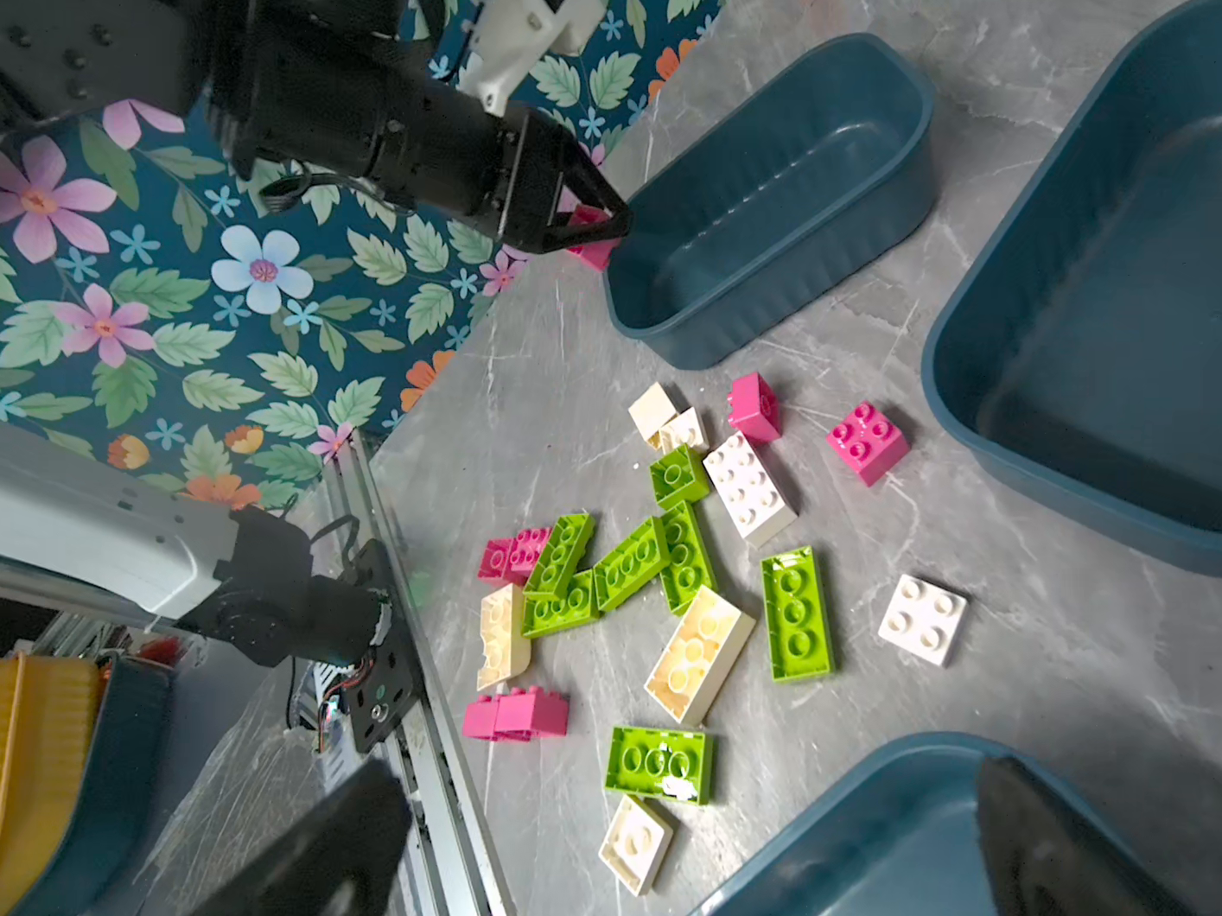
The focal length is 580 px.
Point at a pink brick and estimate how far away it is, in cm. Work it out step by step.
Location: (534, 709)
Opposite edges: (496, 713), (568, 713)
Size in the image = 568 - 496 = 72 px
Physical size: about 4.5 cm
Distance from the camera = focal length * physical size / size in the image = 580 * 4.5 / 72 = 36.2 cm
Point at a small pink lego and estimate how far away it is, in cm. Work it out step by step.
Location: (868, 439)
Opposite edges: (846, 418), (890, 466)
Size in the image = sqrt((890 - 846)^2 + (466 - 418)^2) = 65 px
Physical size: about 3.5 cm
Distance from the camera = focal length * physical size / size in the image = 580 * 3.5 / 65 = 31.2 cm
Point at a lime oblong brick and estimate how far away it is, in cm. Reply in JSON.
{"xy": [798, 633], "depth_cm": 30.5}
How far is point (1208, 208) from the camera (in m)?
0.29
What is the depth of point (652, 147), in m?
0.65
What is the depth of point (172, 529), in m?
0.38
